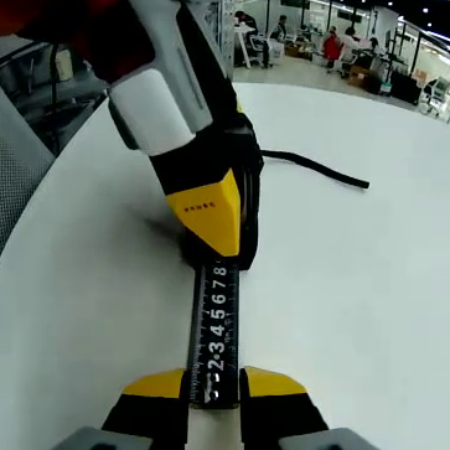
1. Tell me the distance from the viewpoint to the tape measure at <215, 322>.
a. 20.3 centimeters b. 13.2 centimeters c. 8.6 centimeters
b
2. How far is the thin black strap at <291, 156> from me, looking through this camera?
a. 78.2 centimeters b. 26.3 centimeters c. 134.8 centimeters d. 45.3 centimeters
b
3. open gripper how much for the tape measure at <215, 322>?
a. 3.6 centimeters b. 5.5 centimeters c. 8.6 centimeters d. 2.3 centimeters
d
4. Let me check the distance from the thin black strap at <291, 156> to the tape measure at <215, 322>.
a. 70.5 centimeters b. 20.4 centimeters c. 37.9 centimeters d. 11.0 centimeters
b
